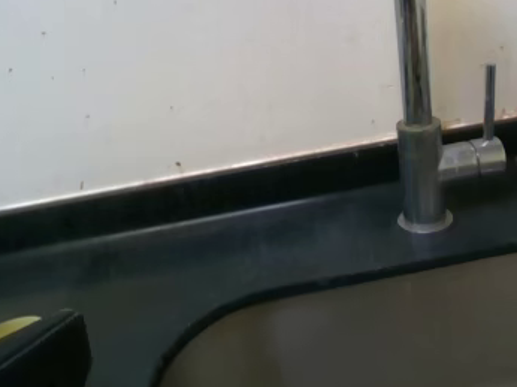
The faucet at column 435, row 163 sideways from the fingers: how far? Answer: right by 9.0 cm
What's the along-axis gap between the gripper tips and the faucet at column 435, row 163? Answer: 31.3 cm
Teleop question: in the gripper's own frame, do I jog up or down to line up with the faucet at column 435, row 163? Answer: down
